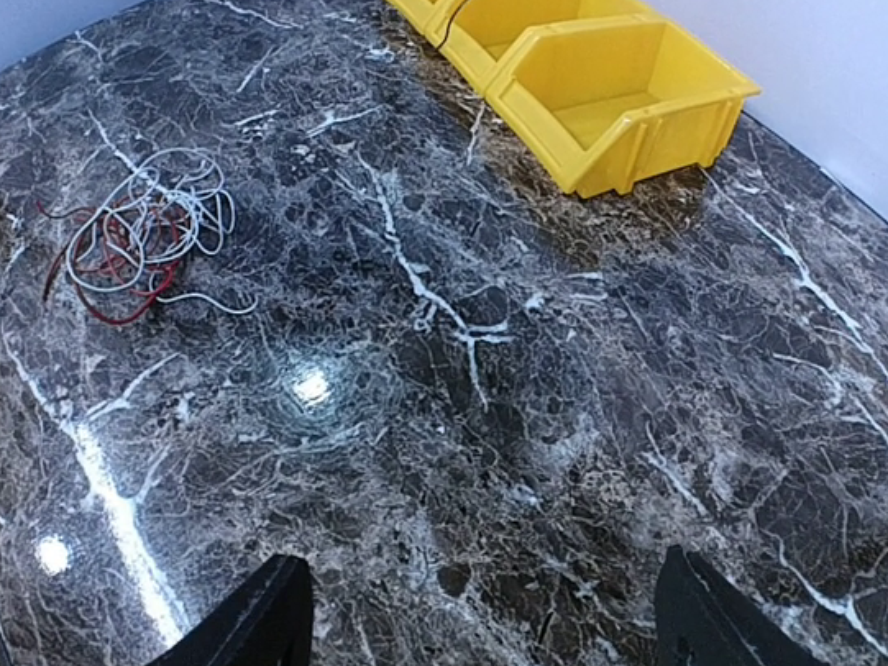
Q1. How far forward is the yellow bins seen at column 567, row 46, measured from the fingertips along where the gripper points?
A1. The along-axis distance from the fingertips to the yellow bins works out to 15.3 inches.

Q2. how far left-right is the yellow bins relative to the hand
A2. Measured sideways from the fingers, the position of the yellow bins is 2.5 inches to the right.

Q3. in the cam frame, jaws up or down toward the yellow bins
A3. In my own camera frame, to point at the yellow bins I have to go up.

